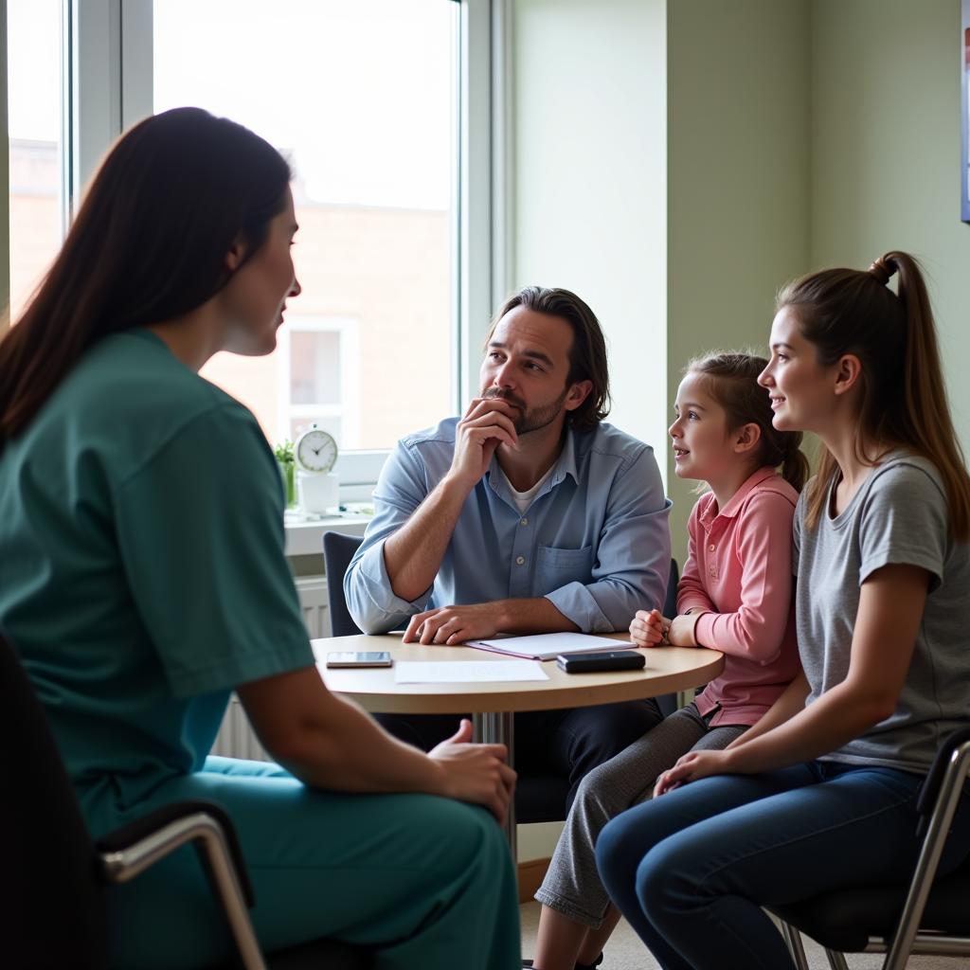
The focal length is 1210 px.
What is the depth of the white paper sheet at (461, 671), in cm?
175.9
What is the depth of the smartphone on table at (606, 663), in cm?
178.5
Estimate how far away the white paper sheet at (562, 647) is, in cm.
199.2
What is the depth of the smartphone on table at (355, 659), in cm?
186.4
